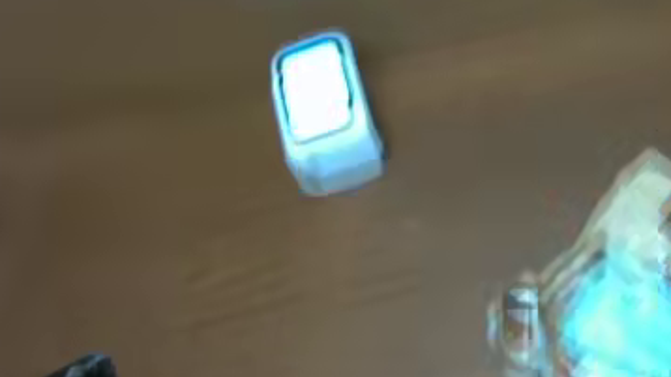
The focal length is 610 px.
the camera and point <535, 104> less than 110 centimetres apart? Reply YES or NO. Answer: YES.
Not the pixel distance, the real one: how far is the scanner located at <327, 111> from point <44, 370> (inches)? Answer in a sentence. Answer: The 3D distance between the scanner located at <327, 111> and point <44, 370> comes to 15.3 inches.
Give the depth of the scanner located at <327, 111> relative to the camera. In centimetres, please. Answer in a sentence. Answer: The scanner located at <327, 111> has a depth from the camera of 60.3 centimetres.
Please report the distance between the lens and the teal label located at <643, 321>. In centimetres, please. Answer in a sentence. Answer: The teal label located at <643, 321> lies at roughly 40.8 centimetres from the camera.
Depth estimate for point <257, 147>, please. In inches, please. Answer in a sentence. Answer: Measured from the camera, point <257, 147> is 28.0 inches away.
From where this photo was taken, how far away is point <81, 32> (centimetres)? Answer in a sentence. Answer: The distance between the lens and point <81, 32> is 75.2 centimetres.
